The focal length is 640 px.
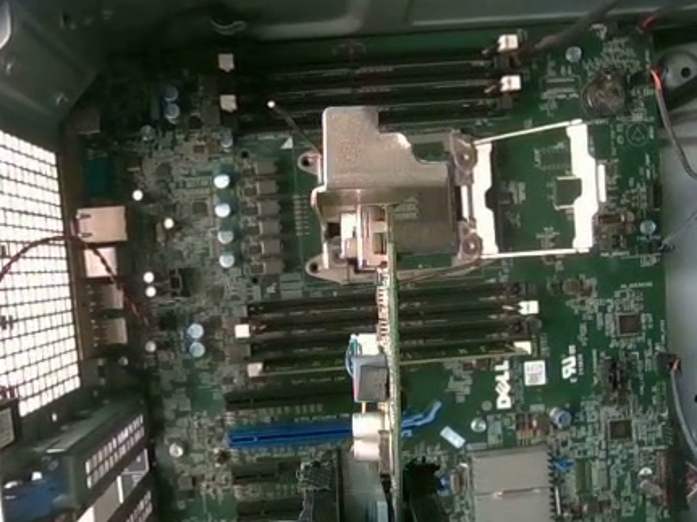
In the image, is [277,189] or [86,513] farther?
[277,189]

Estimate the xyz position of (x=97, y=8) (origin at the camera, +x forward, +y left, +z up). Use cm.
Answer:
(27.6, 10.8, 10.8)

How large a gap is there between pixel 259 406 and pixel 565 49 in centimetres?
25.0

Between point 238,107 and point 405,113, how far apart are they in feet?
0.286

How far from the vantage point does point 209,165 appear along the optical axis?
0.338 meters

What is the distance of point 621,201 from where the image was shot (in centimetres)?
34.9

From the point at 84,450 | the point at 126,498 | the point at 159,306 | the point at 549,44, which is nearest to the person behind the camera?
the point at 84,450

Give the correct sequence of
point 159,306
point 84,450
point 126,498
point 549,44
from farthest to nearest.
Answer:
point 159,306 → point 549,44 → point 126,498 → point 84,450

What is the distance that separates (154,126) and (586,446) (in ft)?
0.953

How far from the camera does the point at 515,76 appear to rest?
331 millimetres

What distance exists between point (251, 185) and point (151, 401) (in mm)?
128

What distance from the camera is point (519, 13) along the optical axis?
1.094 feet

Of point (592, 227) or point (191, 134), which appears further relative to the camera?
point (191, 134)

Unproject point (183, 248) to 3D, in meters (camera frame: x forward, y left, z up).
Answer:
(0.338, 0.088, 0.007)

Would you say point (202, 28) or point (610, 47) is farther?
point (610, 47)

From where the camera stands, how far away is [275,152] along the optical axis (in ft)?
1.115

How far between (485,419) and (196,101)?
23.0 cm

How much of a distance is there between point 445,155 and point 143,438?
0.711 feet

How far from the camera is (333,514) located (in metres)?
0.119

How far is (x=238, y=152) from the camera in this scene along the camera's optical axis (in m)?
0.339

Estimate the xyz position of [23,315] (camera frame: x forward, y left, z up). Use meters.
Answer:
(0.251, 0.130, -0.022)

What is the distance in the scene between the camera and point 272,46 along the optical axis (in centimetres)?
34.0

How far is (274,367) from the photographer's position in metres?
0.322
